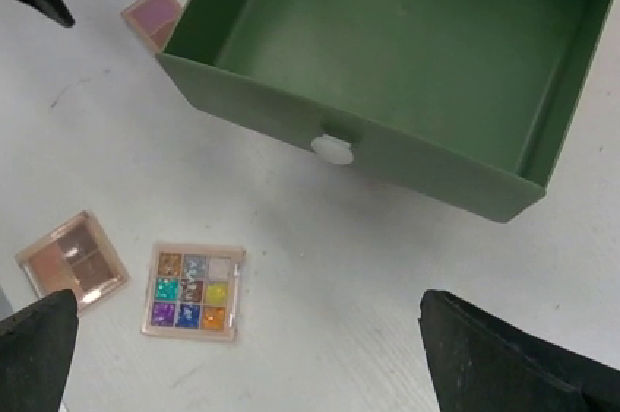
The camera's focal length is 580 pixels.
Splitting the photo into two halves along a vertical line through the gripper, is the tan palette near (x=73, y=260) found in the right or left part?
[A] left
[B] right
[A]
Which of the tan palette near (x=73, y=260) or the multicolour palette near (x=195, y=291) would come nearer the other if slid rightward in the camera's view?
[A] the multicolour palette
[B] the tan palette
[B]
